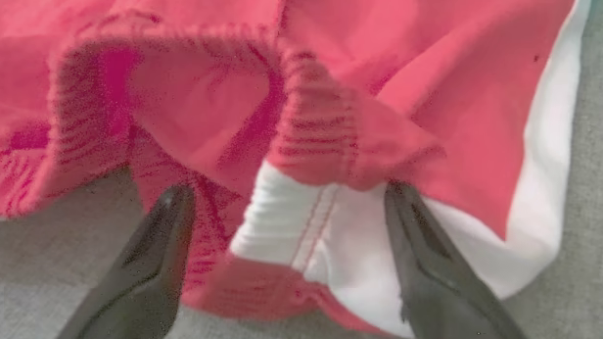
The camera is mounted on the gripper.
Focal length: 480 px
[request] I'd like the distance from the camera to the spot at [230, 330]. (Unit: inches)
[reply] 4.6
[request] Given the spot at [440, 285] and the spot at [1, 197], return the one closer to the camera.
[reply] spot at [440, 285]
[request] Which of the spot at [344, 36] or the spot at [401, 127] is the shorter distance from the camera?
[reply] spot at [401, 127]
[request] How far is the spot at [321, 193] from where the picture was taken in inches?
[reply] 3.8
[request] Distance of the spot at [306, 196] from the lens in inches?
[reply] 3.7
